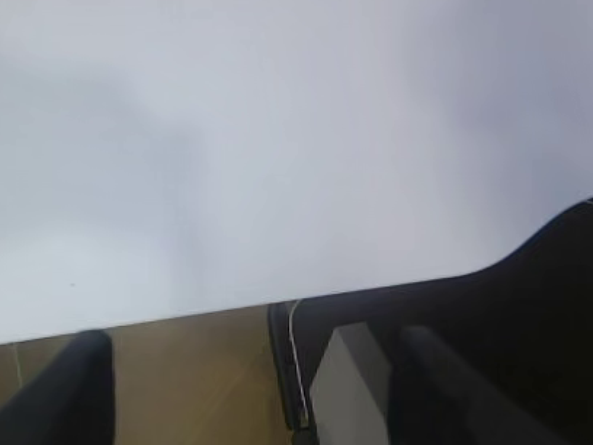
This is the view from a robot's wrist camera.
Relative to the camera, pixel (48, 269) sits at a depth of 30 cm.
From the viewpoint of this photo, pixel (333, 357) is 98 cm away.
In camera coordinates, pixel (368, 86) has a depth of 30 cm.
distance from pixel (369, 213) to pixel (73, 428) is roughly 22 cm
